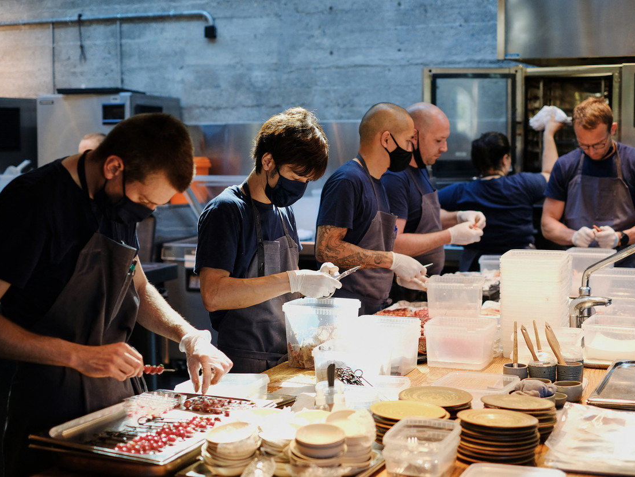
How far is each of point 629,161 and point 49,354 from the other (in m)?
3.87

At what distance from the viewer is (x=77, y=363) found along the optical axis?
64.6 inches

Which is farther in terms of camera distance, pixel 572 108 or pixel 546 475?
pixel 572 108

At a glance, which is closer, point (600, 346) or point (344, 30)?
point (600, 346)

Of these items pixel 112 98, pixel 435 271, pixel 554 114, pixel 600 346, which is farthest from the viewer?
pixel 112 98

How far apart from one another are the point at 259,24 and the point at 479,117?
2.55 metres

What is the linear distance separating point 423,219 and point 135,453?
273 centimetres

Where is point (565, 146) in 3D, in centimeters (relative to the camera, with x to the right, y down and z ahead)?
(190, -71, 519)

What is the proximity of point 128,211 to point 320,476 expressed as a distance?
0.87 meters

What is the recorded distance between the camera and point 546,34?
16.6ft

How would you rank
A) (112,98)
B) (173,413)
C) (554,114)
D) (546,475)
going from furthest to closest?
(112,98)
(554,114)
(173,413)
(546,475)

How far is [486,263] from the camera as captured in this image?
13.0 feet

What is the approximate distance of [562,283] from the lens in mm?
2598

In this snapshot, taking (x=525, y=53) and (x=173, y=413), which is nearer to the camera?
(x=173, y=413)

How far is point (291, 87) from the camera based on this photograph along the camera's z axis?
6.54 metres

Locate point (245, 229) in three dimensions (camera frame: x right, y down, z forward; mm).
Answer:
(-256, -32, 2408)

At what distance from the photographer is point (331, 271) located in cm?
267

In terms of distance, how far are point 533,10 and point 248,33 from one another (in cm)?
277

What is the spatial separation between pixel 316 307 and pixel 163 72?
517cm

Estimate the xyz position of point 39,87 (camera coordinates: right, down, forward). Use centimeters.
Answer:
(-299, -162, 730)

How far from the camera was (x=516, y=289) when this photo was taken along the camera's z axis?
8.51 feet

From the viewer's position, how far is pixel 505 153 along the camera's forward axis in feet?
16.2

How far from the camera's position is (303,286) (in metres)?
2.44
